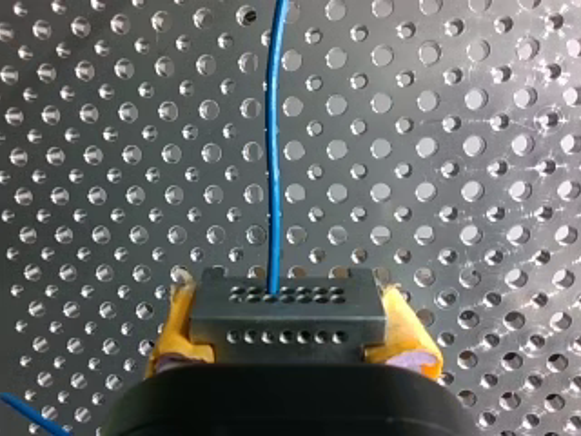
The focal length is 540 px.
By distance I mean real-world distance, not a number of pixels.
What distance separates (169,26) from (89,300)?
143 millimetres

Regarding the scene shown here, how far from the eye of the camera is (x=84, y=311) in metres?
0.28

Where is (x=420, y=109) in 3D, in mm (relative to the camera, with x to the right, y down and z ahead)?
(58, -48, 246)

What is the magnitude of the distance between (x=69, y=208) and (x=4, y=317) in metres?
0.07

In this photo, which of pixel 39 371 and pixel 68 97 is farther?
pixel 39 371

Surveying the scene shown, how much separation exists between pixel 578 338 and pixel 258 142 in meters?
0.17

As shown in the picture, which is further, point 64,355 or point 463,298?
point 64,355

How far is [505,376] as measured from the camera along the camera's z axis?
0.26m

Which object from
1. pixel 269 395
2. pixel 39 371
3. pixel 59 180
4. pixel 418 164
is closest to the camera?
pixel 269 395

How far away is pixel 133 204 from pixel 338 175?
0.336 feet

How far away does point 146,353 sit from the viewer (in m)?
0.28

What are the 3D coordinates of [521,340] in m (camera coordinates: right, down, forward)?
(0.108, 0.057, 0.257)

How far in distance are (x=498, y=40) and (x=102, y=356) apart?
0.24 meters

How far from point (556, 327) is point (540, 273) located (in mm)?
27

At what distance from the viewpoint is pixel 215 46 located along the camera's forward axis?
25.3 cm

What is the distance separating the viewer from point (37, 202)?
278 millimetres

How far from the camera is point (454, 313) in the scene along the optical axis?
259 mm

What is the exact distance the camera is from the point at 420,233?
0.26 m

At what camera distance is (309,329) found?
0.11 m

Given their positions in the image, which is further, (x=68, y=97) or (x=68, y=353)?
(x=68, y=353)

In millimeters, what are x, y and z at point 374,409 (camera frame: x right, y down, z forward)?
(12, 27, 77)

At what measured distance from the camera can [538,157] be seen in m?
0.24

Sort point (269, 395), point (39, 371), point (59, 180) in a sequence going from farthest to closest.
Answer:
point (39, 371)
point (59, 180)
point (269, 395)
